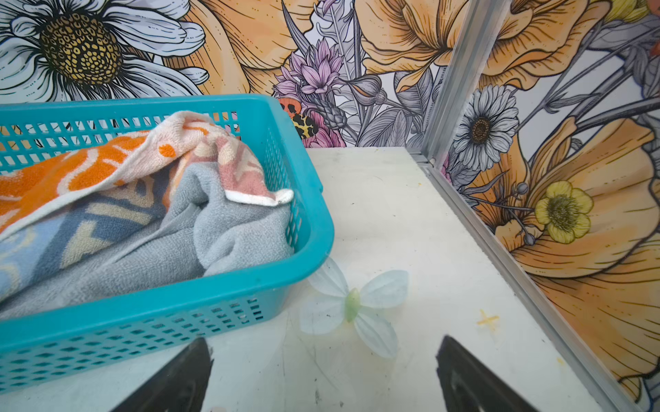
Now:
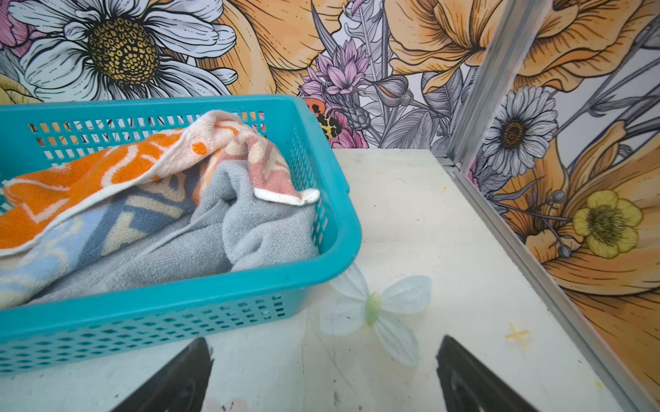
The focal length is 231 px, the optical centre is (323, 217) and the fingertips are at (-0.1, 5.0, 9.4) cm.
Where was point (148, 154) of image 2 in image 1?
[110, 158]
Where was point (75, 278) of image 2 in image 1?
[29, 295]
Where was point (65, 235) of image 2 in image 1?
[16, 249]
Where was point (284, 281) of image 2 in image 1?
[256, 283]
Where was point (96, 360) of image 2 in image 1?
[58, 381]
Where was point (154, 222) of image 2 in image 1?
[119, 230]
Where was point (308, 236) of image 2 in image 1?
[282, 236]
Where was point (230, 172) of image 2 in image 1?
[199, 175]
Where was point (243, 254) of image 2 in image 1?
[216, 259]
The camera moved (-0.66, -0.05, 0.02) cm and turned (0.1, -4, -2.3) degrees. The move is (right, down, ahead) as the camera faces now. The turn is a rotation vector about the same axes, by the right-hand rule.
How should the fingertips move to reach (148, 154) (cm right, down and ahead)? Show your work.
Match in image 1: (110, 158)
Lens distortion: small
Without the rotation = (110, 158) rotated by (-0.1, 4, 2.3) degrees = (140, 154)
Disparity in x = 140 - 148 = -8 px, too small to triangulate
Depth ≈ 20.0 cm
Right of the camera ≈ -15.2 cm
Down from the camera ≈ -5.2 cm
Offset = (right, down, depth) - fingertips = (-15.2, -5.2, 20.0) - (-0.1, 5.0, 9.4) = (-15.1, -10.2, 10.6) cm
Is that point where the fingertips would close? no
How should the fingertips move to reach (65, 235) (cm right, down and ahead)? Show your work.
Match in image 1: (16, 249)
Lens distortion: small
Without the rotation = (16, 249) rotated by (-0.1, 4, 2.3) degrees = (56, 236)
Disparity in x = 56 - 65 = -9 px, too small to triangulate
Depth ≈ 16.5 cm
Right of the camera ≈ -18.5 cm
Down from the camera ≈ 1.1 cm
Offset = (right, down, depth) - fingertips = (-18.5, 1.1, 16.5) - (-0.1, 5.0, 9.4) = (-18.4, -3.9, 7.1) cm
Is that point where the fingertips would close? no
